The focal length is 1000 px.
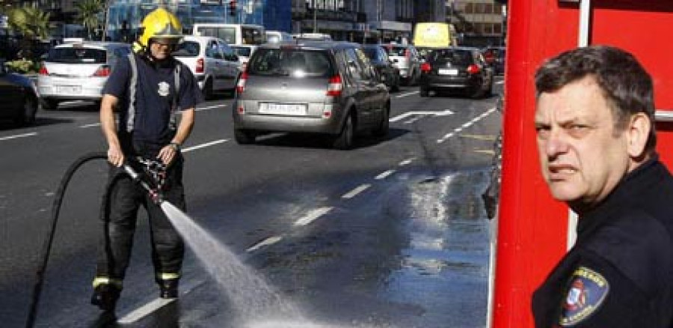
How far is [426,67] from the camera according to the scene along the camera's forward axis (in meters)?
33.5

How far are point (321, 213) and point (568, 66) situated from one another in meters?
8.30

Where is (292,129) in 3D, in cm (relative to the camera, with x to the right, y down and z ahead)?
(-71, -54, 1595)

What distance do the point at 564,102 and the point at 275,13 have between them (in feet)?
250

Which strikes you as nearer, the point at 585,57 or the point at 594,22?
the point at 585,57

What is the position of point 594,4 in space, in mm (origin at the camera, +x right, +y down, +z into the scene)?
(730, -452, 2836)

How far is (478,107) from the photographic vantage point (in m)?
29.2

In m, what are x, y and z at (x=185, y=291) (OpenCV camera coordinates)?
(-1.03, 0.87, 6.83)

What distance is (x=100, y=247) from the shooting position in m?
6.22

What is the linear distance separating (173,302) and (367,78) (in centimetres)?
1160

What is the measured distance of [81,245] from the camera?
827 centimetres

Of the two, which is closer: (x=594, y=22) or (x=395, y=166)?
(x=594, y=22)

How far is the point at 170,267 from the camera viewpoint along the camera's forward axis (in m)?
6.47

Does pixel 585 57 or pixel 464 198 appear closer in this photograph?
pixel 585 57

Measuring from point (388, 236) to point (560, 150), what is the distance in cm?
710

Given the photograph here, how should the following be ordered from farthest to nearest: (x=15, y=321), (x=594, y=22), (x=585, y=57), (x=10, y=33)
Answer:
(x=10, y=33) → (x=15, y=321) → (x=594, y=22) → (x=585, y=57)

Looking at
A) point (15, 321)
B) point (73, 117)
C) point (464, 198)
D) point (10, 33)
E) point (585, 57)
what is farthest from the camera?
point (10, 33)

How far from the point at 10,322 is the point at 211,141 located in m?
10.8

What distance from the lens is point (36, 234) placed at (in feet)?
28.3

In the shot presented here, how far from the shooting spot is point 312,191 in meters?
11.6

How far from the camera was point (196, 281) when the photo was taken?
282 inches

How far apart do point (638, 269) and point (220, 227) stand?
25.1 ft

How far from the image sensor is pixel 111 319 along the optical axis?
610 cm
